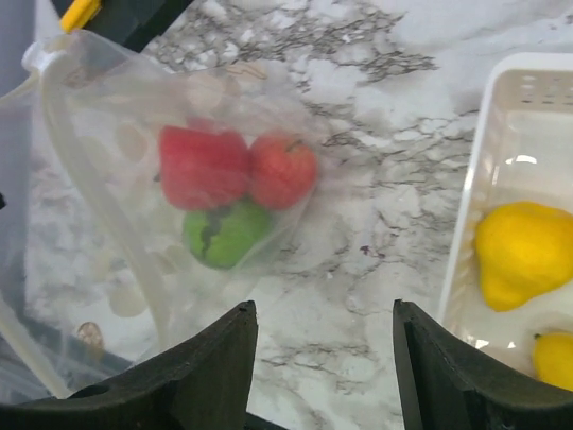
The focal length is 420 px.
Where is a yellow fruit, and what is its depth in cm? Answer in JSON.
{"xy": [528, 243], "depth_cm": 27.6}
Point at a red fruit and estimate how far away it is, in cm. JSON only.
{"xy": [283, 164], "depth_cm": 35.2}
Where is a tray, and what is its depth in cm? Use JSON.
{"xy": [565, 121], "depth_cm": 31.6}
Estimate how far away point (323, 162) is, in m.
0.404
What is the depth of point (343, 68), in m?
0.387
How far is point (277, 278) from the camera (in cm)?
43.6
